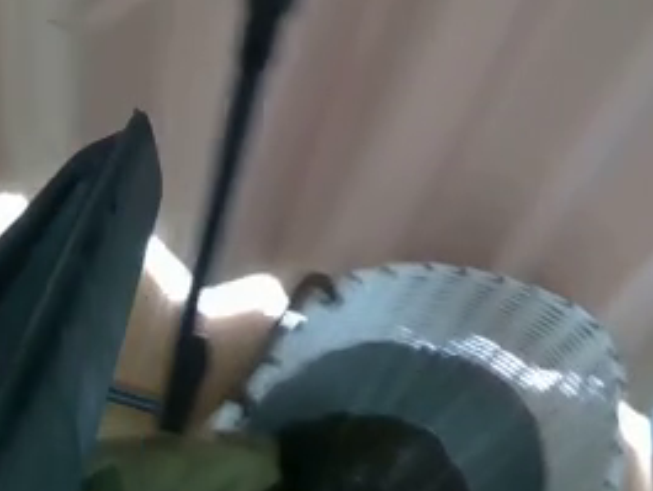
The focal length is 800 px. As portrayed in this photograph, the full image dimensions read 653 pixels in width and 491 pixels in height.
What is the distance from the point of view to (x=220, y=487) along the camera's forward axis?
1.987ft

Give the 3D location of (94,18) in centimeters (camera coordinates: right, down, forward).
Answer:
(-26.7, -26.4, 93.4)

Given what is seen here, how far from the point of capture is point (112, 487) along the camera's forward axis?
56.2cm

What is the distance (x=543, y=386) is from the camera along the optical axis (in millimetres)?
871

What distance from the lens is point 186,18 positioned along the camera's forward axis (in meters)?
0.909

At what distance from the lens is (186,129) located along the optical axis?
107.1 centimetres

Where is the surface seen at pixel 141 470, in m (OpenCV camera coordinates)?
(-0.123, 0.151, 0.565)

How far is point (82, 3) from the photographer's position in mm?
919

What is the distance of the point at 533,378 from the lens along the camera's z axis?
0.876 meters

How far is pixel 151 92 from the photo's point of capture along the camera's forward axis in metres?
1.021

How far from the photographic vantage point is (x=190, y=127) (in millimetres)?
1065
